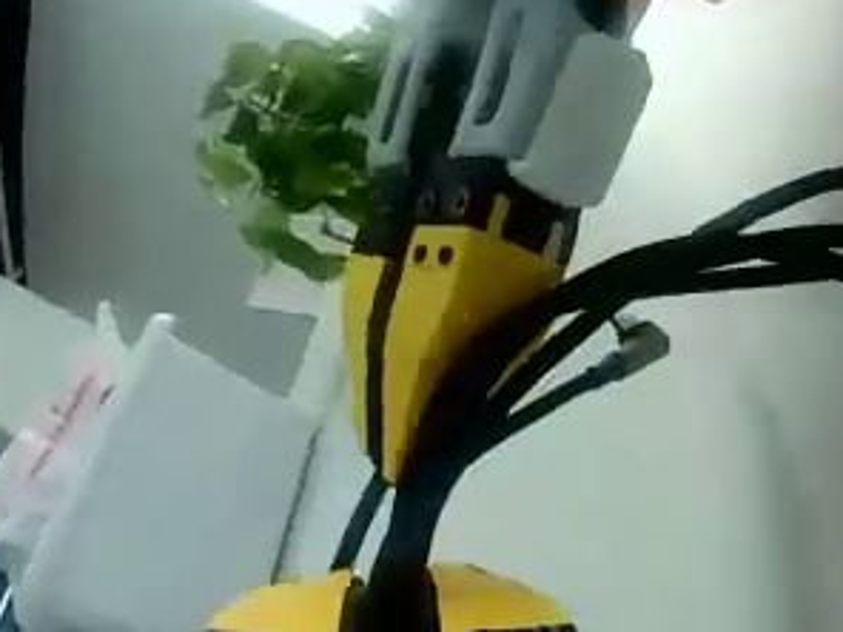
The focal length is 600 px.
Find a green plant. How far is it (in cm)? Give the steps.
Location: (280, 152)
Endpoints: (271, 260), (302, 37)
Size in the image = √((302 - 271)² + (260 - 37)²) = 225 px
Physical size ≈ 30.6 cm
Distance from the camera = focal length × physical size / size in the image = 600 × 30.6 / 225 = 81.6 cm
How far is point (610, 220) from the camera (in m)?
0.278
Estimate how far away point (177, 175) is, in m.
2.901
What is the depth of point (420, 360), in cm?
11.3
